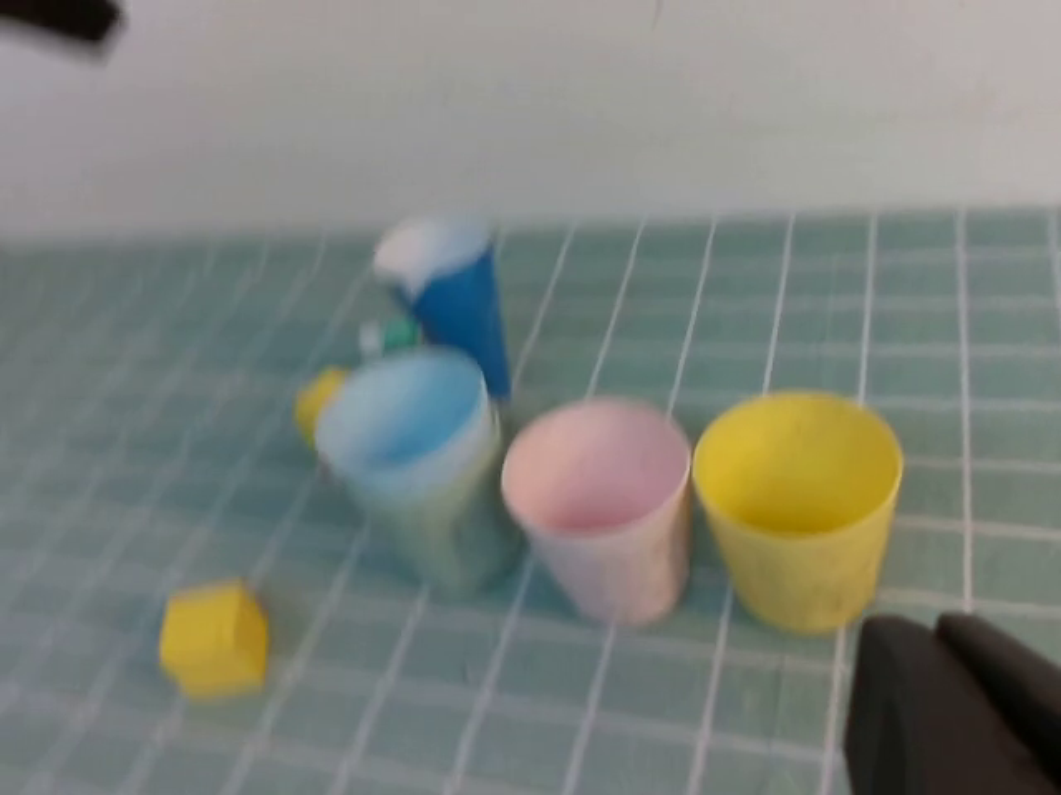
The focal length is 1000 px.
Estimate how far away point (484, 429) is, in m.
0.416
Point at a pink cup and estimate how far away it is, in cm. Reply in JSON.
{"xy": [597, 504], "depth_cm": 45.1}
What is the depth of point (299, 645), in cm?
46.9
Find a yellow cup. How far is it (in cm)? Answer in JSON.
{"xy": [801, 504], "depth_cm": 43.4}
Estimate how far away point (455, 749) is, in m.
0.412
